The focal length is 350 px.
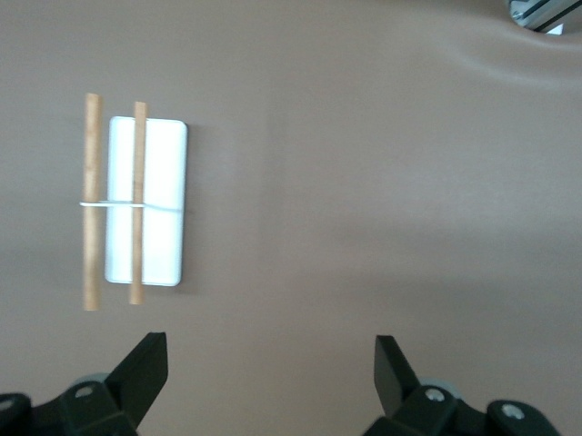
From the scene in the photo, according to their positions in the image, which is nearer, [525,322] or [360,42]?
[360,42]

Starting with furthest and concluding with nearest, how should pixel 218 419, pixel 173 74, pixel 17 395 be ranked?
pixel 218 419, pixel 173 74, pixel 17 395

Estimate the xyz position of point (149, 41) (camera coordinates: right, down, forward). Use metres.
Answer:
(-0.206, -0.258, 0.498)

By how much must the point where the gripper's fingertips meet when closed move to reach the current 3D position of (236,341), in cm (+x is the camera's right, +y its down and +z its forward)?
(-7.6, 12.0, 36.8)

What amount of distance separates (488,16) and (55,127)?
64.8 cm

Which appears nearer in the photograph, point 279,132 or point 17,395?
point 17,395

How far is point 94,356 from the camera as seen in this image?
0.53 metres

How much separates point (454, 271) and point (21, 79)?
2.264ft

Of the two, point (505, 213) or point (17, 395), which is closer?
point (17, 395)

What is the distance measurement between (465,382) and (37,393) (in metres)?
0.66

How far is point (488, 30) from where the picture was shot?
1.669 ft

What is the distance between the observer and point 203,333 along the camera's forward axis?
1.738 ft

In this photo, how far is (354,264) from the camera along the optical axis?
52.8cm

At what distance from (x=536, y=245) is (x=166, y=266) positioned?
556mm

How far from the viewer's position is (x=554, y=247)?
53.4 cm

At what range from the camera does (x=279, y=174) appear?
51.6 centimetres

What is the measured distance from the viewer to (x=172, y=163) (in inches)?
19.86

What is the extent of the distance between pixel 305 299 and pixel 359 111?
290 millimetres

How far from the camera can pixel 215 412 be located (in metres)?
0.54

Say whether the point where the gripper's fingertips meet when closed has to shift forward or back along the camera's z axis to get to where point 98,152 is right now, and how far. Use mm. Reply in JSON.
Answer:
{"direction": "forward", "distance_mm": 224}

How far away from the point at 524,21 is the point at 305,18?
0.31m

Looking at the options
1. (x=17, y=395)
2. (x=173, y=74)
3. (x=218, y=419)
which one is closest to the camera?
(x=17, y=395)

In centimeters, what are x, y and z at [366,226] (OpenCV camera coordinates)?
(10.7, 0.7, 52.5)

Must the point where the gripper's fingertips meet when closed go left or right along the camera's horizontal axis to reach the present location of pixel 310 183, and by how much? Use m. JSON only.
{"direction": "right", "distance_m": 0.035}

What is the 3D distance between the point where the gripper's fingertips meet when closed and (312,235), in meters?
0.36

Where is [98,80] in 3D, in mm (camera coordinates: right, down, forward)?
(-280, -203, 500)

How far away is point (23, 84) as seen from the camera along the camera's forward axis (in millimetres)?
498
